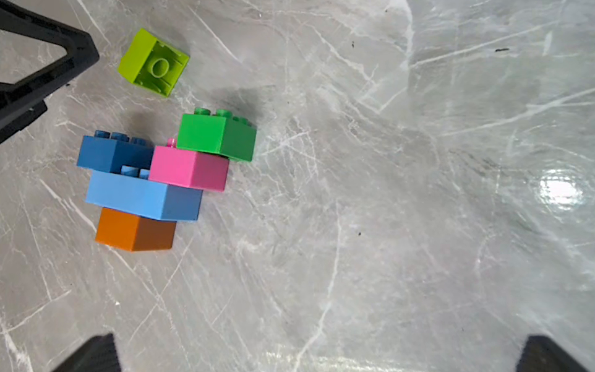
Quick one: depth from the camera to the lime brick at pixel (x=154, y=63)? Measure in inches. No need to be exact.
11 in
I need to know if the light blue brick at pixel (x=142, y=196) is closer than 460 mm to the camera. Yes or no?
yes
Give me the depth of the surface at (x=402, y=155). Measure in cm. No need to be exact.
21 cm
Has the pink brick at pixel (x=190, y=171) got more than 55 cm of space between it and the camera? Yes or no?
no
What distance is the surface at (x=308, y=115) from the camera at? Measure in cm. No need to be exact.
24 cm
